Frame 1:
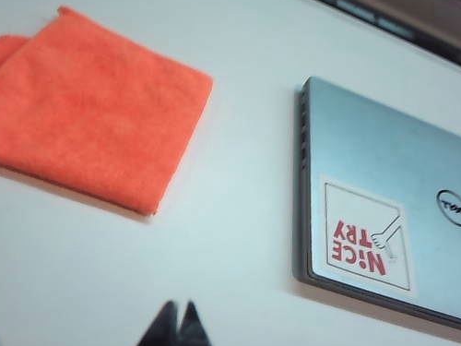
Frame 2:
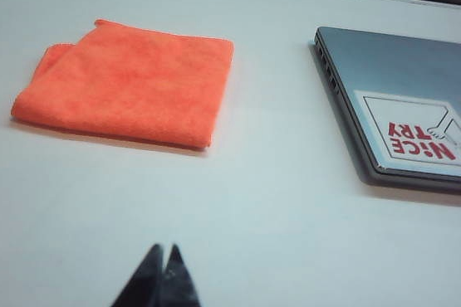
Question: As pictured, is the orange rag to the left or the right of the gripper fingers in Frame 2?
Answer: left

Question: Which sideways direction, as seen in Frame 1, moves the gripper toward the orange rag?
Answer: left

